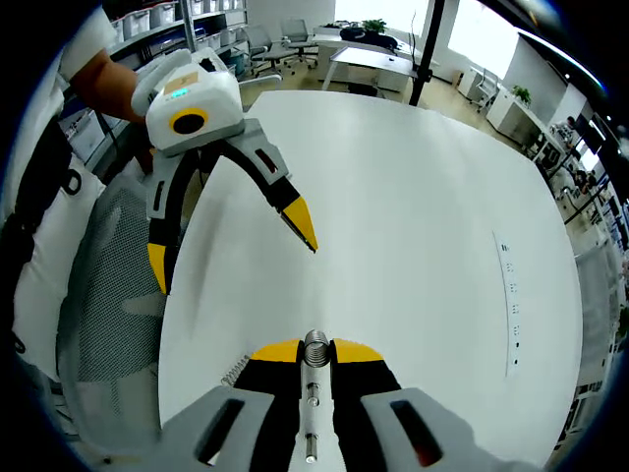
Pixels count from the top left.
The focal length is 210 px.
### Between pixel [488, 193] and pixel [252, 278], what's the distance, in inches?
Estimated: 20.6 in.

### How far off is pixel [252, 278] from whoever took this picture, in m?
Roughly 0.262 m from the viewpoint.

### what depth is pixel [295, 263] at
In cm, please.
27.3 cm, roughly.

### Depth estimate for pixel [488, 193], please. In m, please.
Around 0.354 m.

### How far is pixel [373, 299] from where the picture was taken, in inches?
Roughly 10.0 in.

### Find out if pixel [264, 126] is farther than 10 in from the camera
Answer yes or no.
yes

